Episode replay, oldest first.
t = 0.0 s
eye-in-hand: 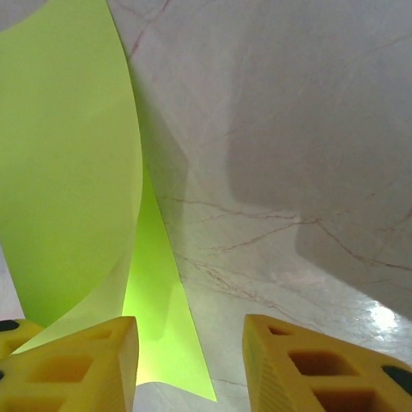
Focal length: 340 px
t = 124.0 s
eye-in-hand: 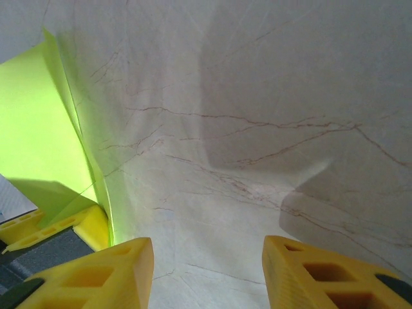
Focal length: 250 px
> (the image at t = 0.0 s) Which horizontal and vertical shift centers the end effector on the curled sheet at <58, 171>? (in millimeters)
65 mm left, then 13 mm up
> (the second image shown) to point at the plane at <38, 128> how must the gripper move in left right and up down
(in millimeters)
115 mm left, then 12 mm up
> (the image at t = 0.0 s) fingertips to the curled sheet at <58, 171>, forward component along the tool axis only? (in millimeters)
92 mm
